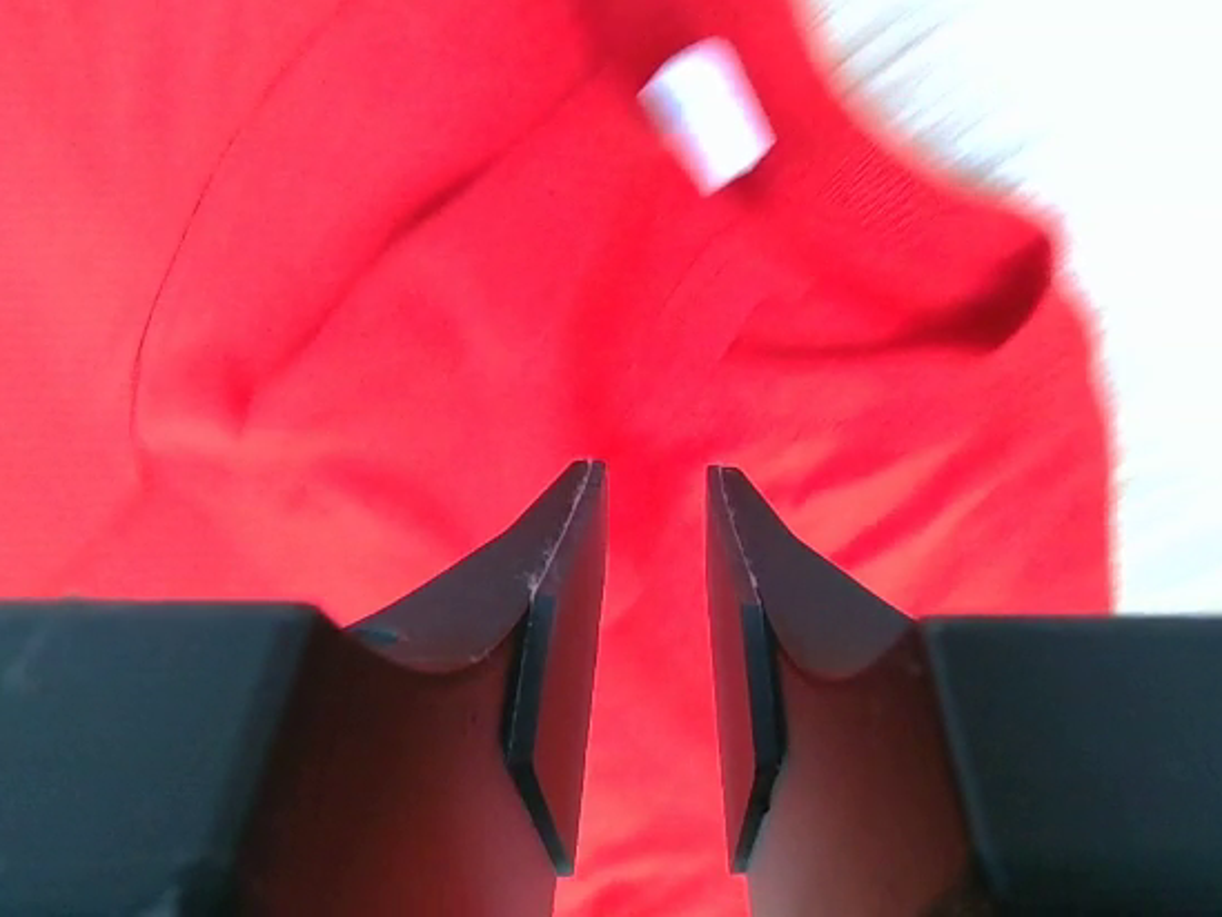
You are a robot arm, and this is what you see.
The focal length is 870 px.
The red cloth at 334,248 would fall on which page of a book spread, left or right, if the image is printed mirrored? -> Right
Which way does the red cloth at 334,248 travel if it's shoved inward, toward the photo's middle, right or left? -> Right
